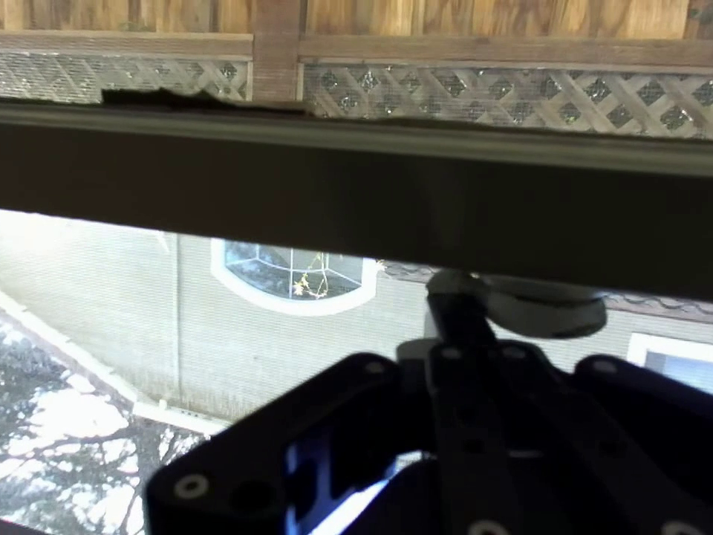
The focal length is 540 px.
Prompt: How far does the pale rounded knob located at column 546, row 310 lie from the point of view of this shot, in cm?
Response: 15.1

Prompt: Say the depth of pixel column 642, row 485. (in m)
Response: 0.078

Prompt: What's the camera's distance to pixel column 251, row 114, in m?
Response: 0.163

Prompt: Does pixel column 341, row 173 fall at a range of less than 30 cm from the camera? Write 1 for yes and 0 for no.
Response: 1

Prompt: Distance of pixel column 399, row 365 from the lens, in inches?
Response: 5.0

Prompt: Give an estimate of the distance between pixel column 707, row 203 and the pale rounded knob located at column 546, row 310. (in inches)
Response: 1.9

